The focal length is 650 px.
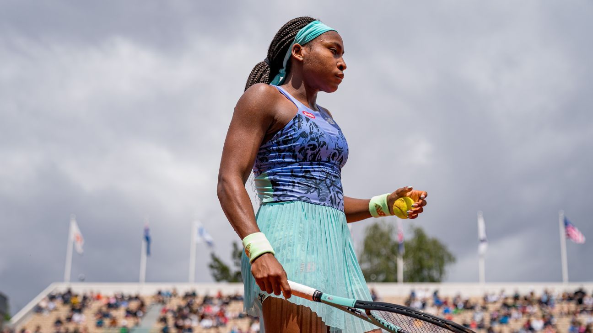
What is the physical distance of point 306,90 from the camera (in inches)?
139

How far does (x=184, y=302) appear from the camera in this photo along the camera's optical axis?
38.0 m

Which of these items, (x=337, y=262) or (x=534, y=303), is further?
(x=534, y=303)

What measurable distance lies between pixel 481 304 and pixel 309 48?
112ft

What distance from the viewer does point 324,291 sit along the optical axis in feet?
9.86

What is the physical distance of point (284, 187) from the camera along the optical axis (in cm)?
320

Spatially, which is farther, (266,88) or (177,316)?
(177,316)

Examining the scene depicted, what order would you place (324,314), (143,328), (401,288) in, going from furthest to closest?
(401,288)
(143,328)
(324,314)

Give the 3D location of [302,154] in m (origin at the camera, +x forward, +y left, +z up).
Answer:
(3.20, -0.03, 0.06)

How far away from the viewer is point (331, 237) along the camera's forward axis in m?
3.16

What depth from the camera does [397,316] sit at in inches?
113

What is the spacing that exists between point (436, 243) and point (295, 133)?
209 ft

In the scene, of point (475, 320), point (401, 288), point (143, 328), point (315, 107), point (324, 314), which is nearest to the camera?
point (324, 314)

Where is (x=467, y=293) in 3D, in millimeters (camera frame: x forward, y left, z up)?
(37375, -9843, -7353)

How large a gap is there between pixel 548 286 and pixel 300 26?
36.5 m

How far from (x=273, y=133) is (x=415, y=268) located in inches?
2487

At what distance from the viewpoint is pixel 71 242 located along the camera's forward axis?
45719mm

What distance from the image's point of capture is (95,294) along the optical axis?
40562mm

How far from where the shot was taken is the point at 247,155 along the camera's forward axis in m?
3.12

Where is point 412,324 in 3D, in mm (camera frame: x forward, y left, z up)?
(2896, -518, -707)

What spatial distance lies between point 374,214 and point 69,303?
3930 centimetres

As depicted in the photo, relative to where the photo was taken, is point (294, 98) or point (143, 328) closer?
point (294, 98)
